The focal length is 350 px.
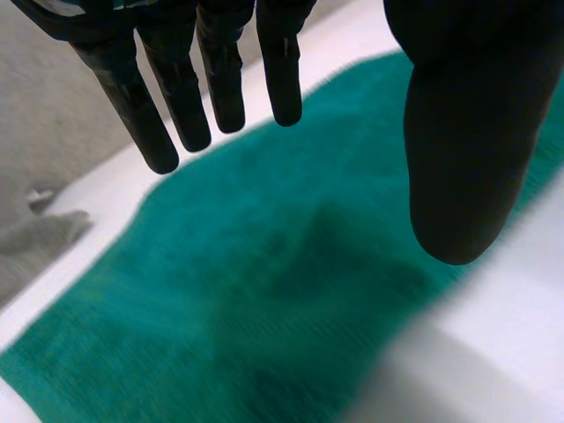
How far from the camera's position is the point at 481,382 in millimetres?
157

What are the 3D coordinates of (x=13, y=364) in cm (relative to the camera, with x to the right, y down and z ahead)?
(-19.8, 11.1, 25.3)

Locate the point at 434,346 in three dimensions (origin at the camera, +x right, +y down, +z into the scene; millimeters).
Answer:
(75, 66, 171)

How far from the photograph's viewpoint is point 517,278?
7.31 inches

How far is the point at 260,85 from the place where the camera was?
589 mm

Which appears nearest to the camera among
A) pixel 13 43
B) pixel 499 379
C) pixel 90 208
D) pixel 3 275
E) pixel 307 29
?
pixel 499 379

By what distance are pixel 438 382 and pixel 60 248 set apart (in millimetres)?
399

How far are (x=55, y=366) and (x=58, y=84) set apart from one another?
55.3cm

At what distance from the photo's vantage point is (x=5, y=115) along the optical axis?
1.908 ft

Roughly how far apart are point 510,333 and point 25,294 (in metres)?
0.42

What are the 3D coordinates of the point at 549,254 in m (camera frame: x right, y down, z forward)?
(0.149, 0.022, 0.191)

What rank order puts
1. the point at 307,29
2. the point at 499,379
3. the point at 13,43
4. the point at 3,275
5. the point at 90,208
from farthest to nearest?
the point at 307,29
the point at 13,43
the point at 90,208
the point at 3,275
the point at 499,379

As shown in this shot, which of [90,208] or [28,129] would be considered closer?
[90,208]

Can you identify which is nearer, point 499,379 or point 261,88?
point 499,379

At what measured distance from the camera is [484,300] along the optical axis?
7.17 inches

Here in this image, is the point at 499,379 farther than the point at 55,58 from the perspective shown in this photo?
No

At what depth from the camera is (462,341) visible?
0.17 m

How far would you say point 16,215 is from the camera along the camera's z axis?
1.714 ft

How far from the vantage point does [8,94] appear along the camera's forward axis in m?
0.57

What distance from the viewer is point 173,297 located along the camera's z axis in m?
0.24

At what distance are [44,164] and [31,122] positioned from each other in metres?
0.08

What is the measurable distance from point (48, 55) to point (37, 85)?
53 millimetres

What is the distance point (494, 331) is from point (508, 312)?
14 millimetres
